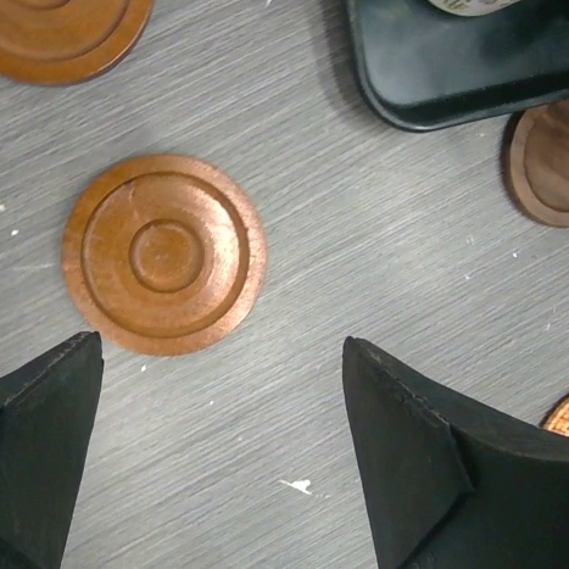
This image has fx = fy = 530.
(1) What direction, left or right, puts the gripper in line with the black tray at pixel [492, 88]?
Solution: right
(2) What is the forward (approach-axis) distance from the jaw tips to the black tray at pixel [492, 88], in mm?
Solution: 198
